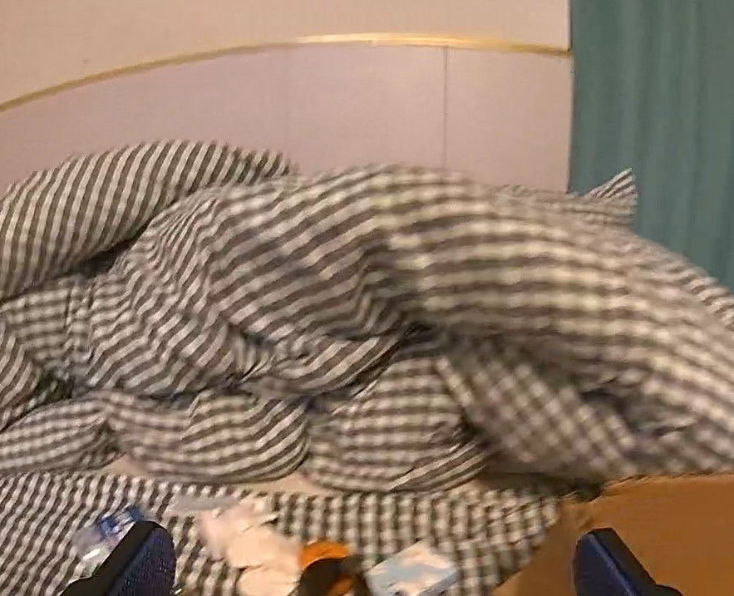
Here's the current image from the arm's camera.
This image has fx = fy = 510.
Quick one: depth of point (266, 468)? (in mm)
532
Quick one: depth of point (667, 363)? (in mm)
311
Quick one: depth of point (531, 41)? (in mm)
1181
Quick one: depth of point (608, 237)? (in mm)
397
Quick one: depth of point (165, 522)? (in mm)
480
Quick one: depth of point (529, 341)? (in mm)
385
